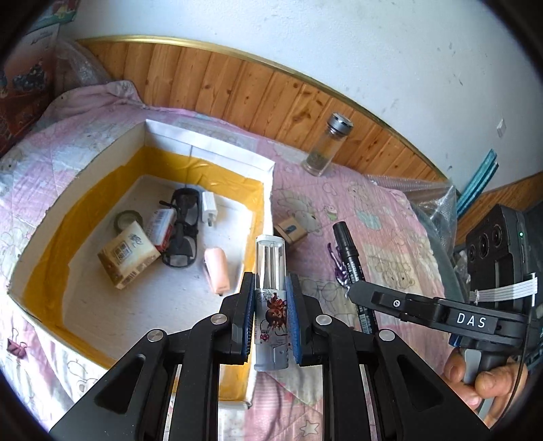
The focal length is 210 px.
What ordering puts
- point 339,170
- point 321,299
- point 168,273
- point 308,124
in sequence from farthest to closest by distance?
point 339,170 → point 308,124 → point 321,299 → point 168,273

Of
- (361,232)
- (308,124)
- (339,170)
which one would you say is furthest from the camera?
(339,170)

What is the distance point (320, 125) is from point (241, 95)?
0.26m

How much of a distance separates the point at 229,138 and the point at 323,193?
0.29 m

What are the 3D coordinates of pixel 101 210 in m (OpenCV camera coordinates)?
(-0.231, -0.020, 0.222)

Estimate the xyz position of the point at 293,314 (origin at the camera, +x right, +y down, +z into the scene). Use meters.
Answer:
(0.011, 0.039, 0.086)

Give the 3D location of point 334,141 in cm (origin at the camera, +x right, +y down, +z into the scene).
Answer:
(17.4, -22.1, 50.9)

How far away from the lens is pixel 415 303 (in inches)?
4.14

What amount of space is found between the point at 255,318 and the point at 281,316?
0.01 meters

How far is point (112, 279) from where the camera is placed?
19.6 centimetres

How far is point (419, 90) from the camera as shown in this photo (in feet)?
1.51

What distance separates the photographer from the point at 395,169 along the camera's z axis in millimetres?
724

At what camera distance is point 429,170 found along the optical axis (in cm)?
70.9

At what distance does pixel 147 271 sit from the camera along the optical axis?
0.24 meters

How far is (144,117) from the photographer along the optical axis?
0.46m

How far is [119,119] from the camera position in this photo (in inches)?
16.22

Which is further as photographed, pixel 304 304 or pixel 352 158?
pixel 352 158

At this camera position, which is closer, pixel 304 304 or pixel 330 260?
pixel 304 304

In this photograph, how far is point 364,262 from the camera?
431 millimetres

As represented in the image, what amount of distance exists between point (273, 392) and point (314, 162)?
0.55 meters

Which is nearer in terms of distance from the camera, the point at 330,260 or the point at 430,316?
the point at 430,316

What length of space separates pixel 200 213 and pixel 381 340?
0.31 metres

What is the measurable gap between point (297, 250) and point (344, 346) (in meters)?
0.32
